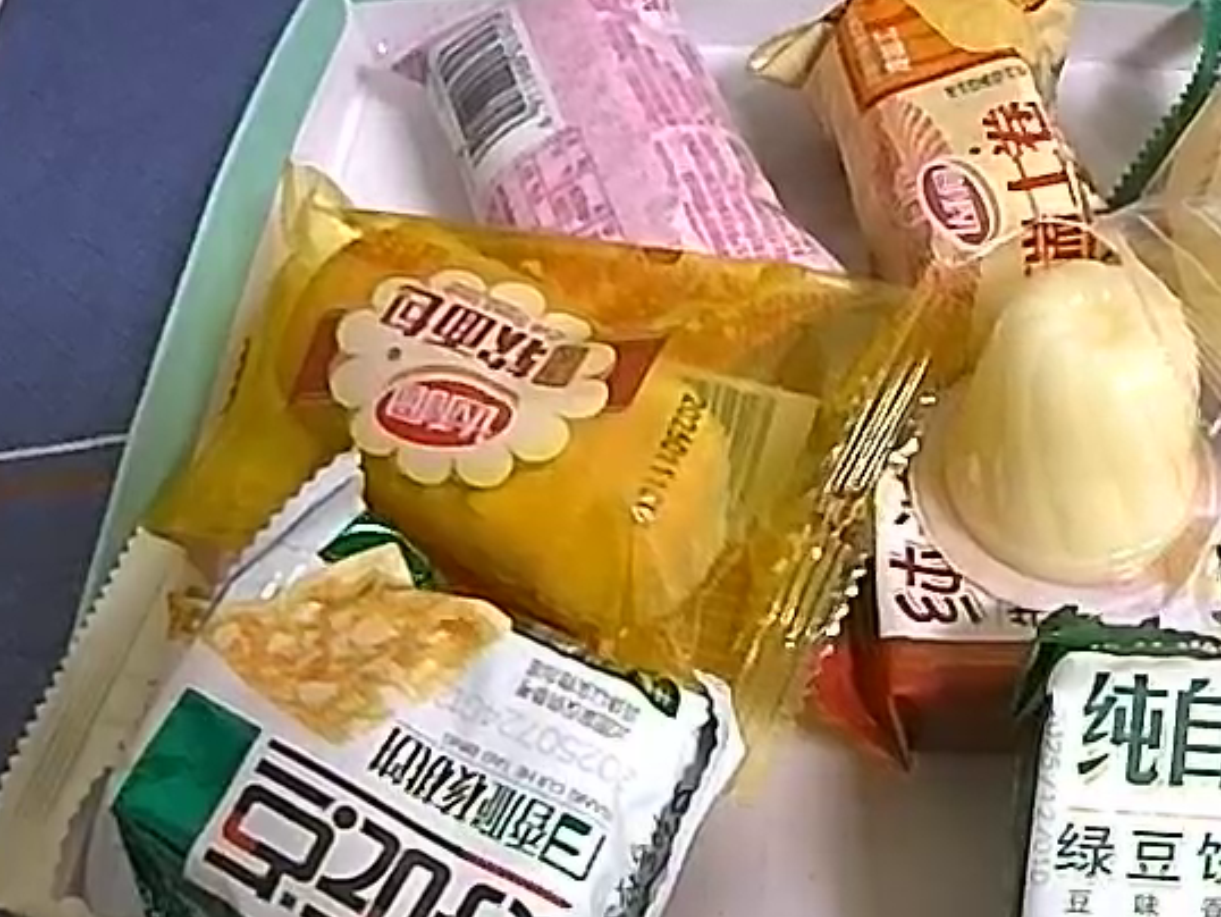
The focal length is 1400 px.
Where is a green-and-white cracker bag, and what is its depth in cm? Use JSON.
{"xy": [411, 852], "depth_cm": 15.1}
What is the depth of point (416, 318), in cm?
19.1
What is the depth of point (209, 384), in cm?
23.3
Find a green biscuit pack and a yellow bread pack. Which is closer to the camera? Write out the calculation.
Green biscuit pack: pixel (1160, 897), depth: about 16.1 cm
Yellow bread pack: pixel (570, 421), depth: about 18.1 cm
Depths: 16.1 < 18.1
Closer to the camera: green biscuit pack
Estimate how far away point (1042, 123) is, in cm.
21.0
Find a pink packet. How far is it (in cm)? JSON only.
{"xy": [593, 103], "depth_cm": 22.9}
